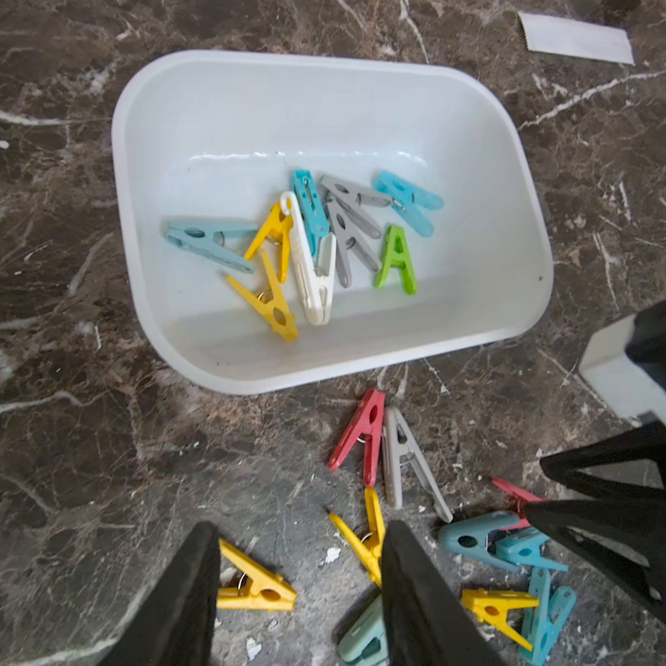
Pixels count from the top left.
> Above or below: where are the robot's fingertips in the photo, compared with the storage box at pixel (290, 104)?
below
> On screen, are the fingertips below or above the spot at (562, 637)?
above
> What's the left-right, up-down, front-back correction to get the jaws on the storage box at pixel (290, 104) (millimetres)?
left 5 mm, up 101 mm, forward 197 mm
